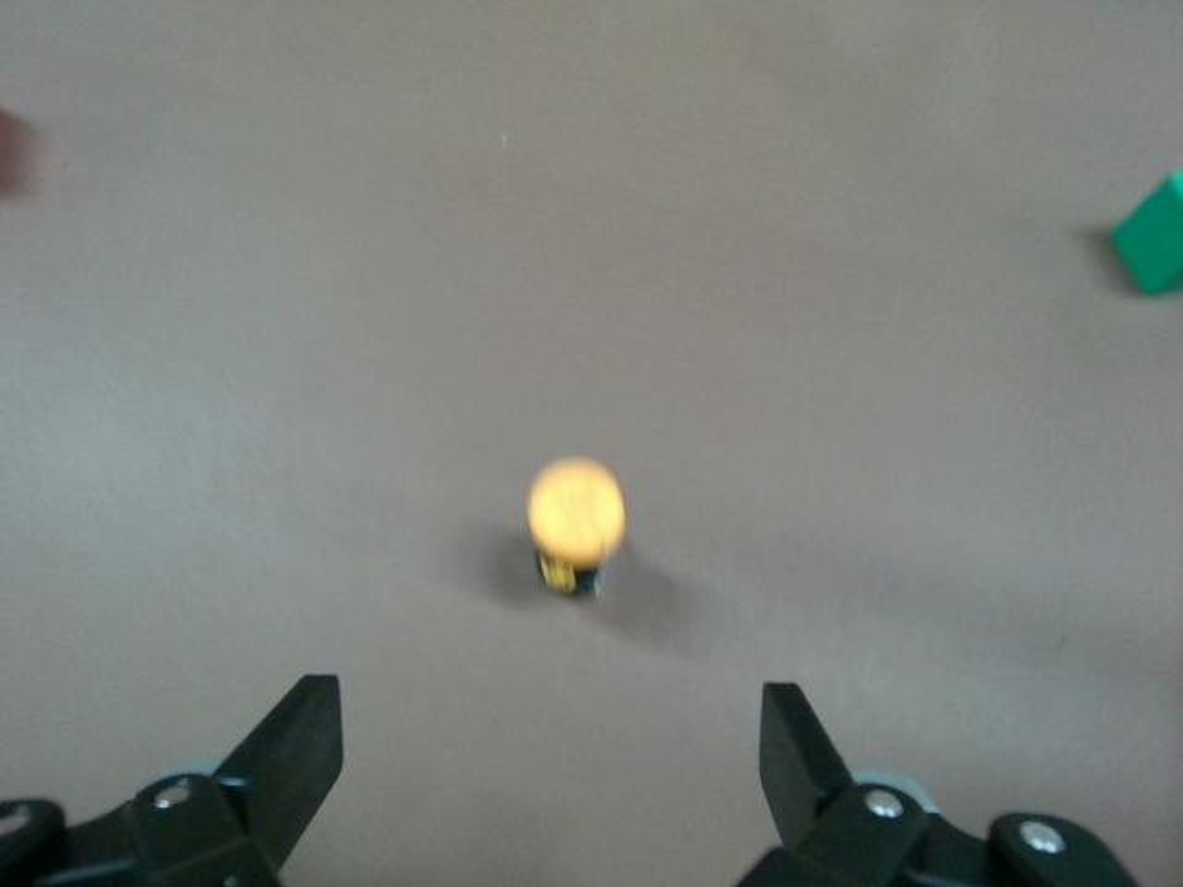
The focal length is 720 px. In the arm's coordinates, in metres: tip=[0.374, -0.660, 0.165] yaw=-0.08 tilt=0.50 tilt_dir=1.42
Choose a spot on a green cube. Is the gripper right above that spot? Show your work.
Green cube: pixel (1148, 239)
Spot straight below the gripper: (564, 742)
Gap right in the image ≈ 0.331 m
Gap up in the image ≈ 0.256 m
Image right, in the arm's axes = (cos(yaw), sin(yaw)) = (cos(-0.08), sin(-0.08)) = (0.997, -0.080)
Image up, in the arm's axes = (-sin(yaw), cos(yaw)) = (0.080, 0.997)
Move = gap right · image right + gap up · image up = 0.331 · (0.997, -0.080) + 0.256 · (0.080, 0.997) = (0.350, 0.229) m
New position = tip + move = (0.374, -0.660) + (0.350, 0.229) = (0.724, -0.431) m
Length of the move = √(0.350² + 0.229²) = 0.418 m
Lined up (within 0.02 m)? 0.418 ≥ 0.02, so no
